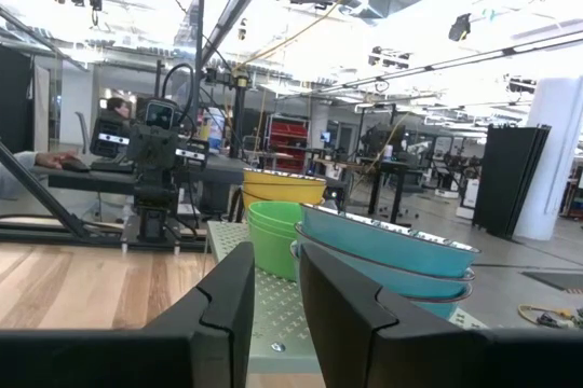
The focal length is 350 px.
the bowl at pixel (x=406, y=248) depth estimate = 208 mm
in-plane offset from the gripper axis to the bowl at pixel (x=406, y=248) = 88 mm to the right and 46 mm down
